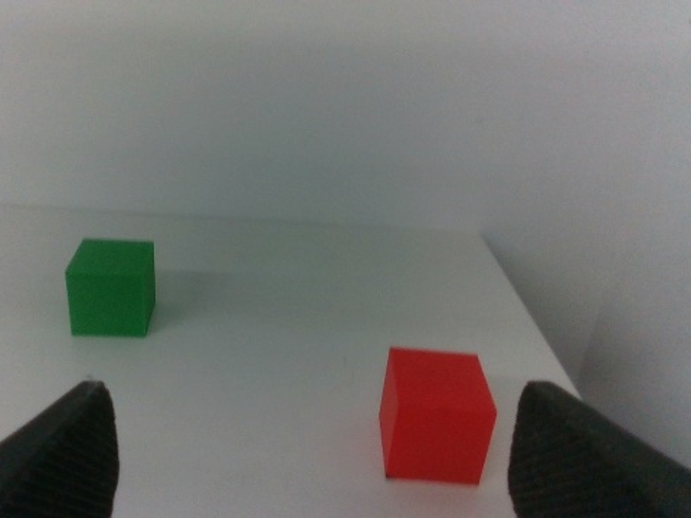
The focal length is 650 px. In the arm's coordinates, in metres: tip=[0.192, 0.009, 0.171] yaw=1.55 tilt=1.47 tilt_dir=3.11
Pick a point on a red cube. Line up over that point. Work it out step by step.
Red cube: pixel (438, 415)
Spot straight below the gripper: below the image
Gap right in the image ≈ 0.084 m
Gap up in the image ≈ 0.171 m
Image right, in the arm's axes = (cos(yaw), sin(yaw)) = (cos(1.55), sin(1.55)) = (0.021, 1.000)
Image up, in the arm's axes = (-sin(yaw), cos(yaw)) = (-1.000, 0.021)
Move = gap right × image right + gap up × image up = 0.084 × (0.021, 1.000) + 0.171 × (-1.000, 0.021) = (-0.169, 0.088) m
Target = tip + move = (0.192, 0.009) + (-0.169, 0.088) = (0.023, 0.097) m
Distance to move = √((-0.169)² + 0.088²) = 0.191 m
Lined up already (within 0.02 m)? 0.191 ≥ 0.02, so no
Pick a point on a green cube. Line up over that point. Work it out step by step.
Green cube: pixel (111, 289)
Spot straight below the gripper: below the image
Gap right in the image ≈ -0.109 m
Gap up in the image ≈ 0.290 m
Image right, in the arm's axes = (cos(yaw), sin(yaw)) = (cos(1.55), sin(1.55)) = (0.021, 1.000)
Image up, in the arm's axes = (-sin(yaw), cos(yaw)) = (-1.000, 0.021)
Move = gap right × image right + gap up × image up = -0.109 × (0.021, 1.000) + 0.290 × (-1.000, 0.021) = (-0.292, -0.103) m
Target = tip + move = (0.192, 0.009) + (-0.292, -0.103) = (-0.100, -0.094) m
Distance to move = √((-0.292)² + (-0.103)²) = 0.310 m
Lined up already (within 0.02 m)? 0.310 ≥ 0.02, so no
